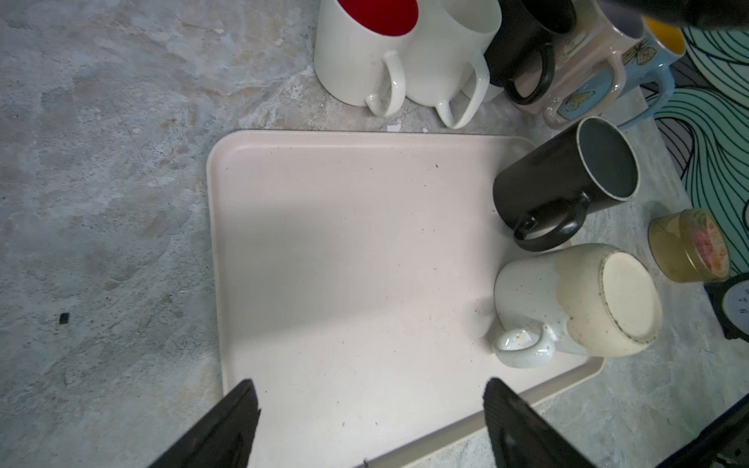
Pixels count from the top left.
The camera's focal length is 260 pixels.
The gap from the gripper tips to the tray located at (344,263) is around 14.4 centimetres.
Aligning the TCP with the inverted speckled mug requires a shift to the right.
Along the gripper's pointing direction, the inverted speckled mug lies ahead of the fingertips by 9.6 centimetres.
